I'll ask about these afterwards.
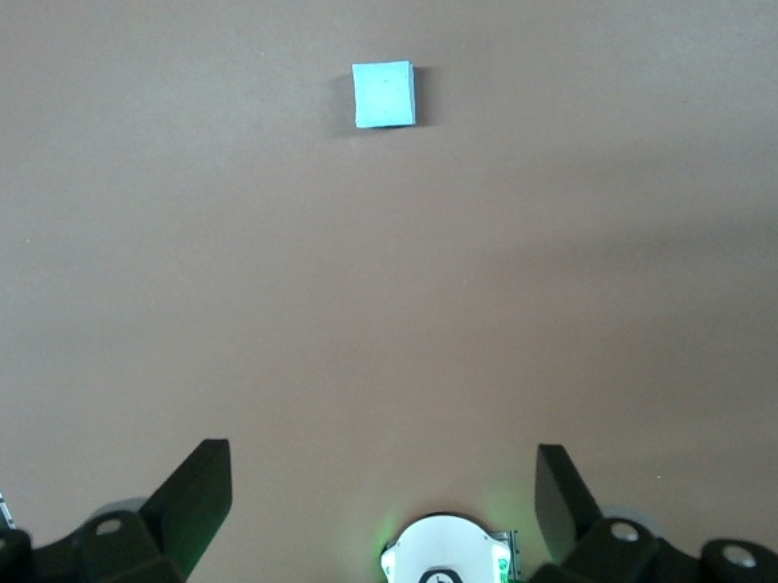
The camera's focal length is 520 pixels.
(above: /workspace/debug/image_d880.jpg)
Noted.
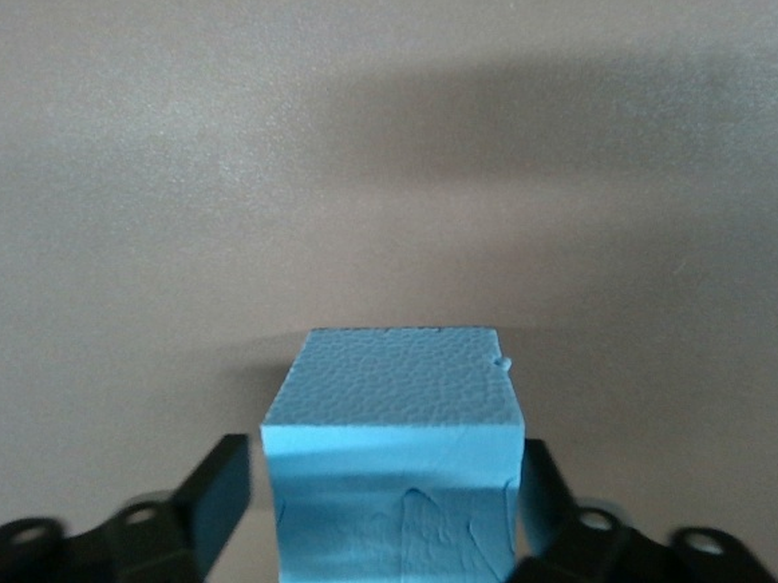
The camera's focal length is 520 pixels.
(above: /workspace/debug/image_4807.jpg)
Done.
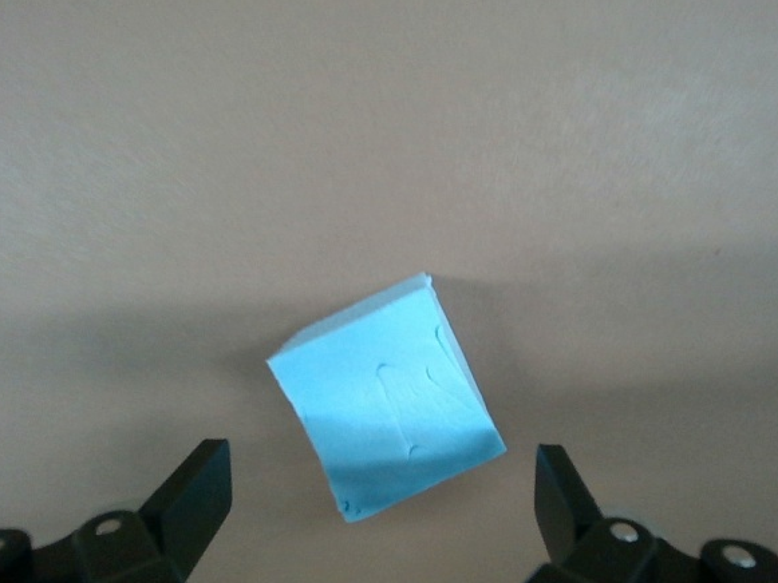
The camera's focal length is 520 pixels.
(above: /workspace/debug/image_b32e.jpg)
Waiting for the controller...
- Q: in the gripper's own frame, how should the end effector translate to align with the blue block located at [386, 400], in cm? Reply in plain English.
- Lining up the fingers on the blue block located at [386, 400] means moving them 0.1 centimetres to the right and 2.5 centimetres up.
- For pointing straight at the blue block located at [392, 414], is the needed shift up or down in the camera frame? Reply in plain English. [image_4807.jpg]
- For the fingers to point right at the blue block located at [392, 414], the wrist-cam view says move up.
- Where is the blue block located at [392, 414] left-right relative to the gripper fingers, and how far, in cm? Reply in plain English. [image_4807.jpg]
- With respect to the gripper tips, the lateral displacement of the blue block located at [392, 414] is 0.5 centimetres to the right.
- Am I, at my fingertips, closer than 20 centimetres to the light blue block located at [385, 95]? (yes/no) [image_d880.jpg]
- No.
